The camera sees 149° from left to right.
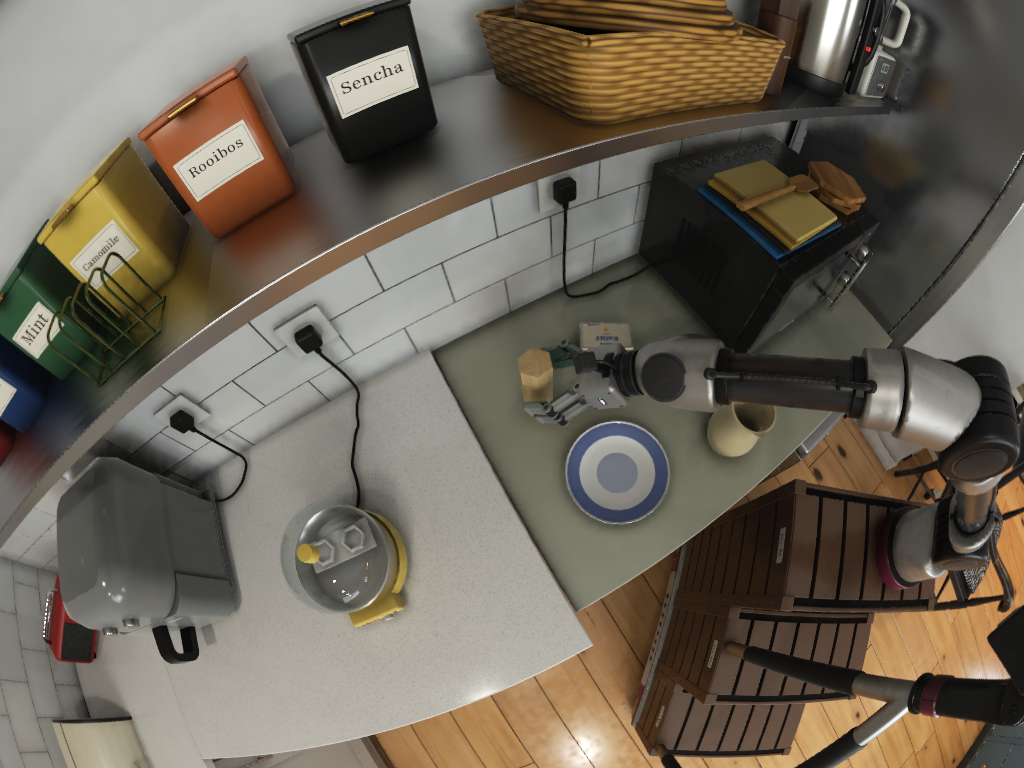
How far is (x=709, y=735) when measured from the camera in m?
0.708

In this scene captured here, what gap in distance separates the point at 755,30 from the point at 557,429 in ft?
2.254

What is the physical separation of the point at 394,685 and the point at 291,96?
0.829 m

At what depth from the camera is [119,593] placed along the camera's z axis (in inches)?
12.06

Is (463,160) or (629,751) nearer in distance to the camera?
(463,160)

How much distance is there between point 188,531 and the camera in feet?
1.701

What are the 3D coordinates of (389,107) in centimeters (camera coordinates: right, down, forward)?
(-10.4, -23.5, 26.6)

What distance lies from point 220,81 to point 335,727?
866 mm

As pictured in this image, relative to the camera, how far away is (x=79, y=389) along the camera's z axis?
223 millimetres

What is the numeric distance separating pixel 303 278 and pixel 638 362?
0.400 metres

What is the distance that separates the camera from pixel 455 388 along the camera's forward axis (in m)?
0.751

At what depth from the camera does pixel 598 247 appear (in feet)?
2.572

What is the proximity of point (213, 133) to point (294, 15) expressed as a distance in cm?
18.3

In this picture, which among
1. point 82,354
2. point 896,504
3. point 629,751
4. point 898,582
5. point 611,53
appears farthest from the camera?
point 629,751

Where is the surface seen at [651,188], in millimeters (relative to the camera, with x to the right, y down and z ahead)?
(277, -388, 680)

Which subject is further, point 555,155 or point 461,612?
point 461,612

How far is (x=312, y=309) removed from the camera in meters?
0.542

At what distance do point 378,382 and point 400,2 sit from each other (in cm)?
65.6

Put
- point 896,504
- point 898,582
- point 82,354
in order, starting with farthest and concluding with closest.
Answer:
point 896,504
point 898,582
point 82,354

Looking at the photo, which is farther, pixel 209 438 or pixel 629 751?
pixel 629 751

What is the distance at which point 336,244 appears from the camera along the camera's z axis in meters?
0.240

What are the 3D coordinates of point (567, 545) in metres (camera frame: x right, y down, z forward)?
(0.090, 0.262, 0.596)

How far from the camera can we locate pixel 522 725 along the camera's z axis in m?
1.082
